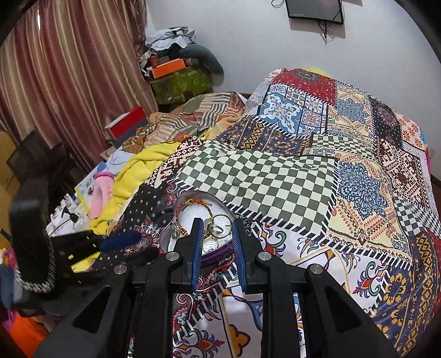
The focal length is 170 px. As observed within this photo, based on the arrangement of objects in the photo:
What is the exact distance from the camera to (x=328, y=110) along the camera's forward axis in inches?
16.81

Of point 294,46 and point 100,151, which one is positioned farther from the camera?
point 100,151

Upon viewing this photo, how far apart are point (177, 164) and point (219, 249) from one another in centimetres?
21.4

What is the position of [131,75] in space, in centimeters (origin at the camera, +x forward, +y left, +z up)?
(128.7, 82.5, 105.4)

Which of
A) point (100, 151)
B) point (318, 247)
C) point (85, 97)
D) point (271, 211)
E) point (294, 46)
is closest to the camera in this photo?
point (318, 247)

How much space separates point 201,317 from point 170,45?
1.624 metres

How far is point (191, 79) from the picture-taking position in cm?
130.9

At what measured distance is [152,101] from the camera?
151.9cm

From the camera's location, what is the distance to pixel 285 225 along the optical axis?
18.5cm

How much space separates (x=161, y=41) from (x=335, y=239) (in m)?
1.719

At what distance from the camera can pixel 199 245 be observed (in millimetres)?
91

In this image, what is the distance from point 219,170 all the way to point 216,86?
63.86 inches

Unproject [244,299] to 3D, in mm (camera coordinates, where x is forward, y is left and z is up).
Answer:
(153, -33, -128)

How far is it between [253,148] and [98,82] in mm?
1634

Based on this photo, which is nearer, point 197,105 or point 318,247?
point 318,247

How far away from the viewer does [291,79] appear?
1.571 feet

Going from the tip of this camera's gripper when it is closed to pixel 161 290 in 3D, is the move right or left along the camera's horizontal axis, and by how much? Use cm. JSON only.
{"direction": "left", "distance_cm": 2.3}

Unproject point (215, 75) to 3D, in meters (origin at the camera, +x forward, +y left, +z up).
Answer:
(1.473, -0.006, 1.071)

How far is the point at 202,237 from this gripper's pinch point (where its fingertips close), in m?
0.027

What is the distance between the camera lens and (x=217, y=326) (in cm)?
13.4

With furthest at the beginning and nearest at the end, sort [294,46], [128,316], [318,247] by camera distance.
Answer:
[294,46] → [318,247] → [128,316]

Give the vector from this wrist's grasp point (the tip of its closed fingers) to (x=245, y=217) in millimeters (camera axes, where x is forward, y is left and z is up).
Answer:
(90, -40, -10)

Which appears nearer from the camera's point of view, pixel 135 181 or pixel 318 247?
pixel 318 247

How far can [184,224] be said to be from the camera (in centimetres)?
21.1

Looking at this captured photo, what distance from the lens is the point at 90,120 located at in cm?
118.7

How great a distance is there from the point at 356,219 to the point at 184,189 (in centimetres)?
26.3

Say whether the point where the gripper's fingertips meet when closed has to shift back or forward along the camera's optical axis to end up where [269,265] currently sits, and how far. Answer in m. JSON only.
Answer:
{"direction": "back", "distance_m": 0.061}
